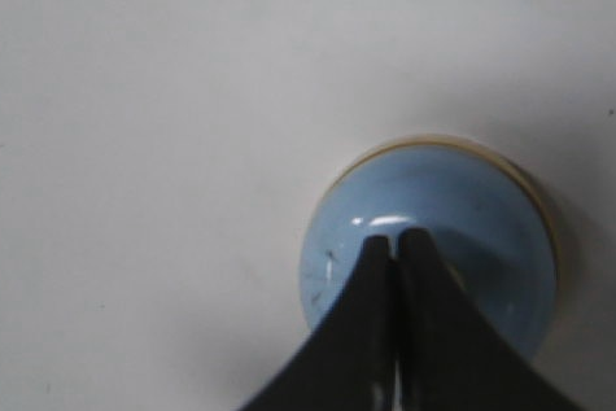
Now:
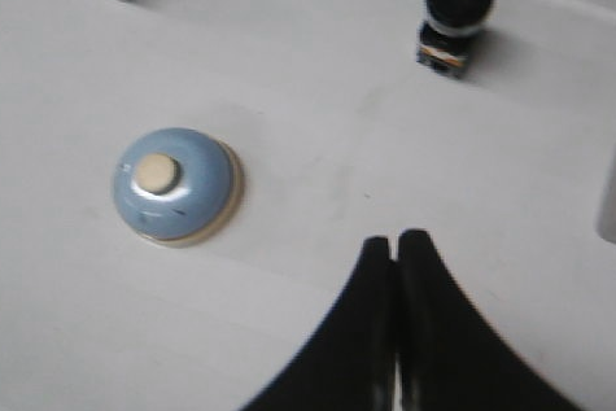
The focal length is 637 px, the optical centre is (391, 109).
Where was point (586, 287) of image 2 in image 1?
out of view
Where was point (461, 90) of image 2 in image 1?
out of view
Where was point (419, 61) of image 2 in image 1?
out of view
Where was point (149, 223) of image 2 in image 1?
hidden
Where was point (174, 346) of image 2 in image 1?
out of view
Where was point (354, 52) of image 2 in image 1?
out of view
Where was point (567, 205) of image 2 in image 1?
out of view
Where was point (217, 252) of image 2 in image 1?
hidden
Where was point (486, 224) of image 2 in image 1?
out of view
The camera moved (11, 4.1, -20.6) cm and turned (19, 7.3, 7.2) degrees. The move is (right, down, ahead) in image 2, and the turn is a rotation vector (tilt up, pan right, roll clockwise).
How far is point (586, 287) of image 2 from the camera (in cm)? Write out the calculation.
Same point in image 1: out of view, so can't triangulate
Estimated depth ≈ 34.1 cm
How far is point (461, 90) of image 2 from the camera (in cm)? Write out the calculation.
Same point in image 1: out of view, so can't triangulate
Estimated depth ≈ 37.5 cm
